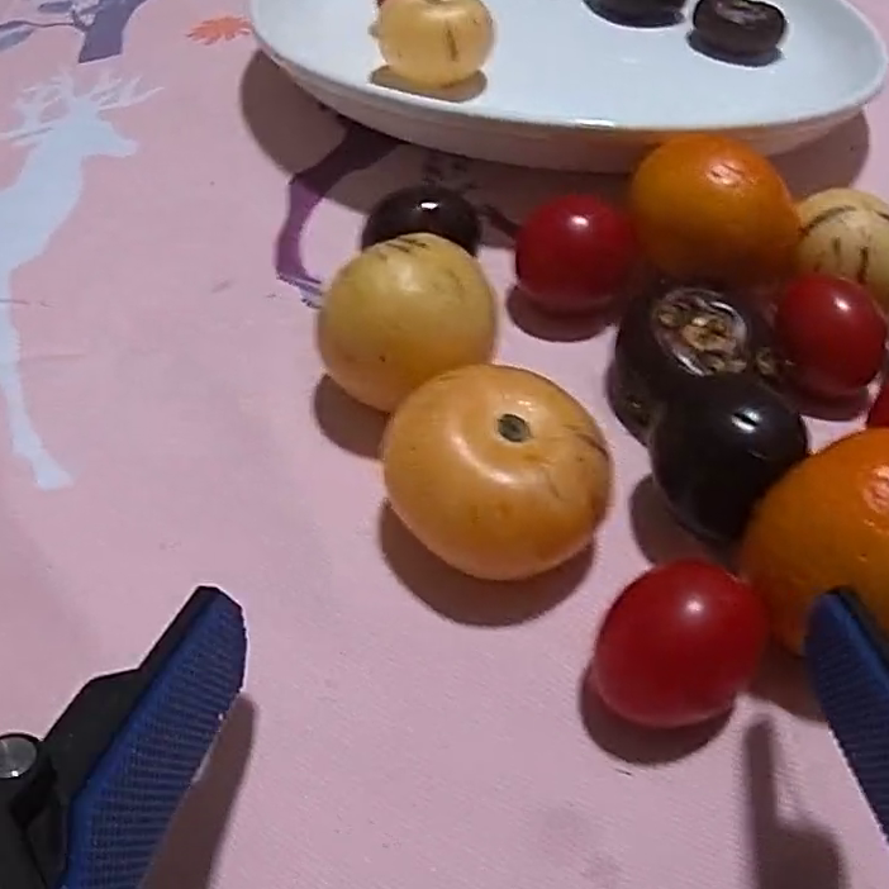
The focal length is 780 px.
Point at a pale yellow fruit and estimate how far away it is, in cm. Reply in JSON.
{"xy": [410, 308], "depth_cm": 15.8}
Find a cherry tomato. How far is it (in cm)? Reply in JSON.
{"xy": [826, 326], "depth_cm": 17.6}
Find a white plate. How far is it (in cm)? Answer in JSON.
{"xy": [573, 91], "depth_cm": 27.5}
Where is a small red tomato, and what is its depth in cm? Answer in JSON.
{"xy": [685, 633], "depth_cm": 12.2}
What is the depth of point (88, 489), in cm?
15.7
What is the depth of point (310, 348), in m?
0.19
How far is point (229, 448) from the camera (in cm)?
17.0
